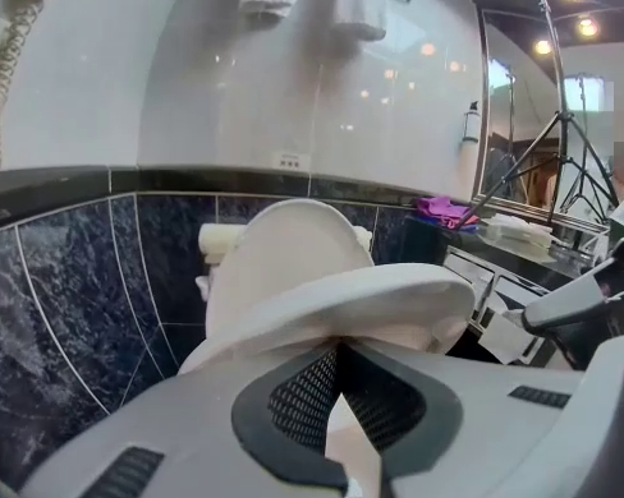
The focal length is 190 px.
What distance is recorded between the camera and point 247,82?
382 mm

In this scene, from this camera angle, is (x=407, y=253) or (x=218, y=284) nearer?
(x=218, y=284)

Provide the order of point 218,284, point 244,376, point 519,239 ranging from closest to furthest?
point 244,376
point 218,284
point 519,239

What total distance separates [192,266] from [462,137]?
103.2 centimetres

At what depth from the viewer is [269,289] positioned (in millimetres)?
349

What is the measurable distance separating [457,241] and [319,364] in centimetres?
50.9

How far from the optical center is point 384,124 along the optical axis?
0.48m

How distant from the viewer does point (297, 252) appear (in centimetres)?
35.4

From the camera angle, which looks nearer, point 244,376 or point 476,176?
point 244,376

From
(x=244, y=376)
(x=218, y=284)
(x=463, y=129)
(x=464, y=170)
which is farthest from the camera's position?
(x=464, y=170)

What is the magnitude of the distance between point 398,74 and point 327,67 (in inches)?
9.23

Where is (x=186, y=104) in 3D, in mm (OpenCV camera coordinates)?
(-325, -349, 371)

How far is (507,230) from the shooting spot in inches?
17.84

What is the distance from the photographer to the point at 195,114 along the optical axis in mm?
386

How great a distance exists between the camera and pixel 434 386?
5.2 centimetres

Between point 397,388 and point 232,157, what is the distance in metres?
0.53

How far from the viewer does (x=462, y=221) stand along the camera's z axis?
0.46 m

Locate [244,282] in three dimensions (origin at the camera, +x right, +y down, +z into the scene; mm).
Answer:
(-118, 59, 334)

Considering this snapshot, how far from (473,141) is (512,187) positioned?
1.046 ft

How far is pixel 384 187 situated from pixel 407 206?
11.9 cm

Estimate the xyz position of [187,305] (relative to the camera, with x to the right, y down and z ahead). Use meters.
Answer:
(-0.387, 0.177, 0.550)

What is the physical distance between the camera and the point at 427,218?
54.6cm

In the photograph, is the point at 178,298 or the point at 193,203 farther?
the point at 178,298
